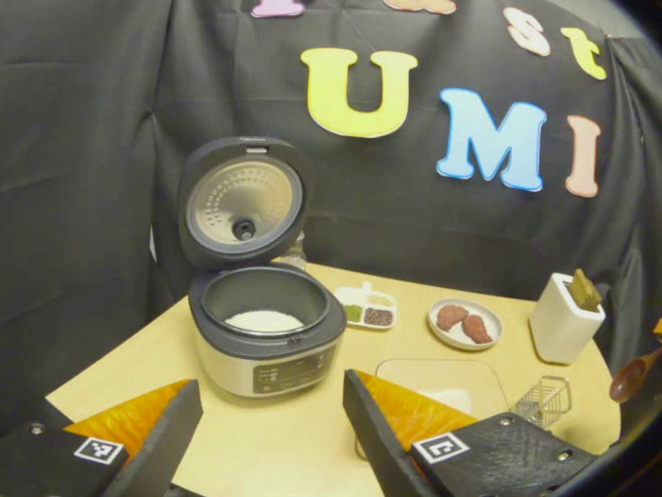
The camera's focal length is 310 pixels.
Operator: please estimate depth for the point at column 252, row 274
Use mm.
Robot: 561 mm
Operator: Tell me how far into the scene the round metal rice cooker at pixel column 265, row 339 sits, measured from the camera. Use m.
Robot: 0.39 m
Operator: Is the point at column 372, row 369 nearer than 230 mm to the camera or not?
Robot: Nope
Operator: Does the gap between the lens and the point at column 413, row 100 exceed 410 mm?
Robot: Yep
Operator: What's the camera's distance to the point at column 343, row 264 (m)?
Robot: 1.04 m
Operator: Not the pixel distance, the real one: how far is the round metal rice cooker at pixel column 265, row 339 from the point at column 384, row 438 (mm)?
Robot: 331 mm
